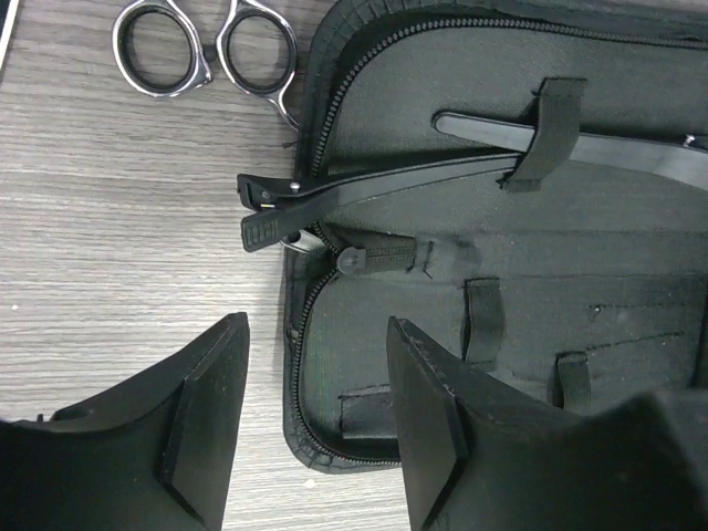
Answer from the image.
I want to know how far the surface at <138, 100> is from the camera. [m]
0.146 metres.

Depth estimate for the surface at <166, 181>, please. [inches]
6.3 inches.

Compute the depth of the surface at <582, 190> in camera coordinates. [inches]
7.6 inches.

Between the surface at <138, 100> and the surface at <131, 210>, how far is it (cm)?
3.8 centimetres.

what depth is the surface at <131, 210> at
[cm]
16.3 centimetres.

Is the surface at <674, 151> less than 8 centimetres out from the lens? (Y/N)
N.

